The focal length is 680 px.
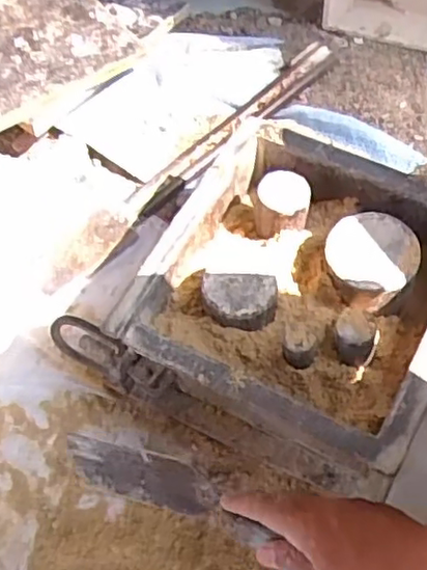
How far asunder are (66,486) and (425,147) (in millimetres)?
485

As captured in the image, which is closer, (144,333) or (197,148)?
(144,333)

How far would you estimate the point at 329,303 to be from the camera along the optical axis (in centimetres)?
53.8

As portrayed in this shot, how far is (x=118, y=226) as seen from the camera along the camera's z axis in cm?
67.5

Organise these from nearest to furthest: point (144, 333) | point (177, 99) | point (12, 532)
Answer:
point (144, 333)
point (12, 532)
point (177, 99)

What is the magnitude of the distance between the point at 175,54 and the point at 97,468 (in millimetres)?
460

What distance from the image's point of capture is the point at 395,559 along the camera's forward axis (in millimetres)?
391

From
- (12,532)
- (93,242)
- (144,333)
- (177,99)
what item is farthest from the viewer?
(177,99)

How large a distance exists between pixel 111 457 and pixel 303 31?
0.525m

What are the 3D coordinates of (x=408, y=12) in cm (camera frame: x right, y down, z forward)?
(21.9, -30.2, 75.0)

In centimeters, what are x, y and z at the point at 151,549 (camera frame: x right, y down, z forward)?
(-4.7, 20.5, 52.5)

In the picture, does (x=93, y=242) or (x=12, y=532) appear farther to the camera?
(x=93, y=242)

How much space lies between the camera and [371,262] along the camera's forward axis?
0.519m

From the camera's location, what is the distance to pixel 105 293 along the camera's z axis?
2.130ft

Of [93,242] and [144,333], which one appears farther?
[93,242]

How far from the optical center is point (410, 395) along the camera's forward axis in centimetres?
46.4

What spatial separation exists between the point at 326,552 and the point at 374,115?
18.93 inches

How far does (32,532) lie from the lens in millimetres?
547

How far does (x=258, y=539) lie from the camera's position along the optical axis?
18.43 inches

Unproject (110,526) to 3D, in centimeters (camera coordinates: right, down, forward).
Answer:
(-8.1, 19.2, 53.9)

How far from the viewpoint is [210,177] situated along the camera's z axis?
1.852 feet

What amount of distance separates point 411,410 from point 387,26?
1.597 feet

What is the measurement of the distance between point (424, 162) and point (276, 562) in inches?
17.22
